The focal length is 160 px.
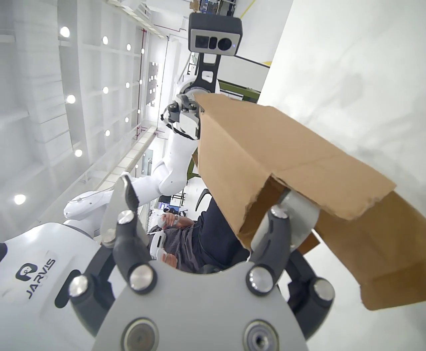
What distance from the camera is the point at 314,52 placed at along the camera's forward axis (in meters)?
0.30

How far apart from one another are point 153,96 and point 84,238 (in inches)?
300.41

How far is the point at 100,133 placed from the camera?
5493 mm

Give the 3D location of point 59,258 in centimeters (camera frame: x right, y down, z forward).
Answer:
(-29.5, 18.2, 29.6)

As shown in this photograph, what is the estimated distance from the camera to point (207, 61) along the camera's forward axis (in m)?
0.26

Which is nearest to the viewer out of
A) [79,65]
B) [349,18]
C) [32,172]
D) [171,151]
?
[349,18]

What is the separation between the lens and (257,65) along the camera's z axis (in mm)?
1371

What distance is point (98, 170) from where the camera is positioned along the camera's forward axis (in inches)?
223.22

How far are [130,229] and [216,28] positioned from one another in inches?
8.93

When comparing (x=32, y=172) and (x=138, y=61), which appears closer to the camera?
(x=32, y=172)

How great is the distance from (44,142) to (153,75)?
15.637 ft

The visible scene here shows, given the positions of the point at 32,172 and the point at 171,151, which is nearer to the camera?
the point at 171,151

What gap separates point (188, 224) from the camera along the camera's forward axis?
1.08 metres

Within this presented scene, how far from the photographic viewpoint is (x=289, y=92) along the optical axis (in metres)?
0.37

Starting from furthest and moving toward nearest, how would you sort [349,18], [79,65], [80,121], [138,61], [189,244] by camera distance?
[138,61], [80,121], [79,65], [189,244], [349,18]

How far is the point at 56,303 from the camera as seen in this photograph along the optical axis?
0.25 metres

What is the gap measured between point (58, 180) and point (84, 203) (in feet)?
17.49

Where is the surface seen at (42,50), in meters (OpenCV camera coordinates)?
(-3.730, -2.685, 3.214)

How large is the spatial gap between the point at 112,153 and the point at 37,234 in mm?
6645

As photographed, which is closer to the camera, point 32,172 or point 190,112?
point 190,112

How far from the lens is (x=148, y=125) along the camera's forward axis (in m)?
7.22

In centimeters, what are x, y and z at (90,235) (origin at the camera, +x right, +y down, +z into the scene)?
(-33.7, 19.5, 44.5)

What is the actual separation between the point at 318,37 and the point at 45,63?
217.08 inches
